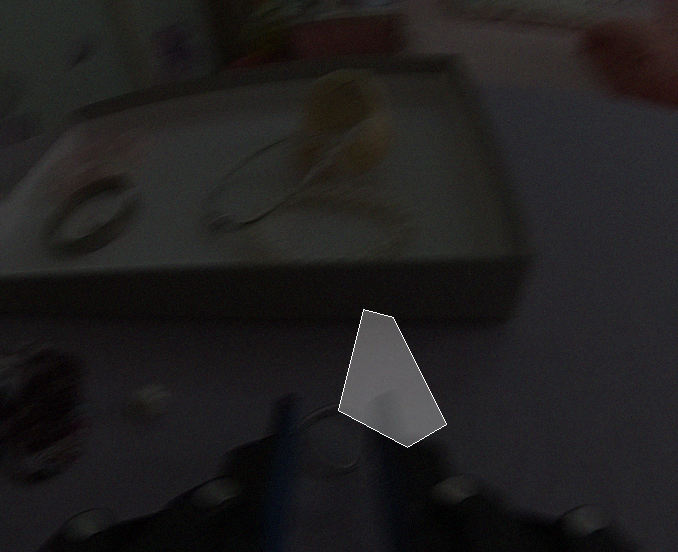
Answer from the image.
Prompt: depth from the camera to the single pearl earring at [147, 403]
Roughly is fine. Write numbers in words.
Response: Six inches

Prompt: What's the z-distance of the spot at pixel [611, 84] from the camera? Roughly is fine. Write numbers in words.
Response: Thirty-nine inches

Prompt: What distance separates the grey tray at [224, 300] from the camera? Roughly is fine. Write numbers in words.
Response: Six inches

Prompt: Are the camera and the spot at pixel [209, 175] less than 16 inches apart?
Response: Yes

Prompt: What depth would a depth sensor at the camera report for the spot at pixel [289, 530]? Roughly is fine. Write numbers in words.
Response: Five inches

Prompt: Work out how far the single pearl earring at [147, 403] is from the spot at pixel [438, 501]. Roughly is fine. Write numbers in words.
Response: Four inches

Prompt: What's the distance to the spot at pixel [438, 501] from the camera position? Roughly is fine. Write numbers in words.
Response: Three inches

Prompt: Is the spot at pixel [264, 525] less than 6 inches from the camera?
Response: Yes

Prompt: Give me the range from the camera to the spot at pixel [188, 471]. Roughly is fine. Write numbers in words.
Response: Five inches

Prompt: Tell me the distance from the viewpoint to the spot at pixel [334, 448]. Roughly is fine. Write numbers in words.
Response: Five inches

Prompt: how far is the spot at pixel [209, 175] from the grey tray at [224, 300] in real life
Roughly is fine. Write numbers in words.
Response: Five inches

